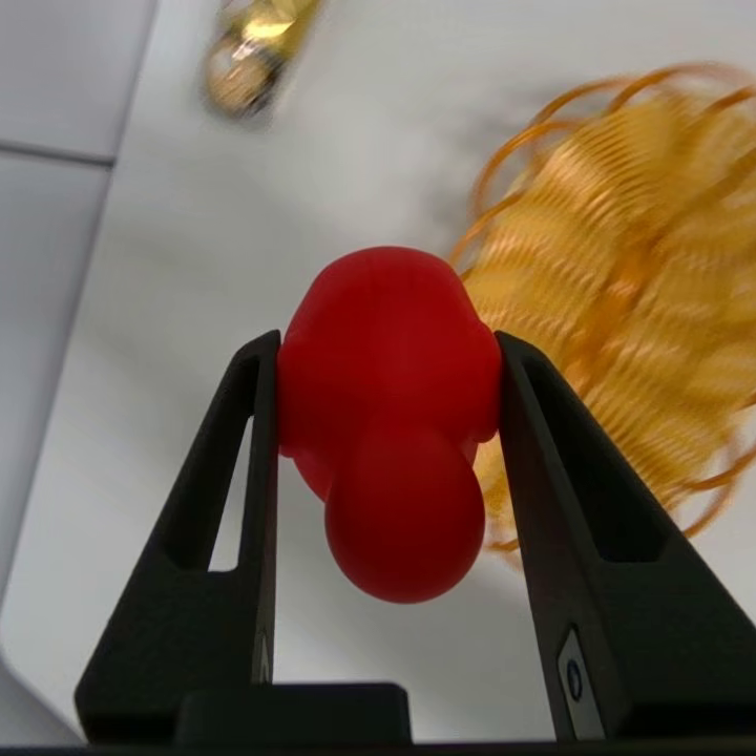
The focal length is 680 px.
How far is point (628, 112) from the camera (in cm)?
23.0
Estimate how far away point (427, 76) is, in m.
0.298
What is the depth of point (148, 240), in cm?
38.3
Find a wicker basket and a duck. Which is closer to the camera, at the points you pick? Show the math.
Wicker basket: pixel (668, 305), depth ≈ 25.3 cm
Duck: pixel (391, 420), depth ≈ 10.1 cm
Compare the depths: 10.1 < 25.3
Answer: duck
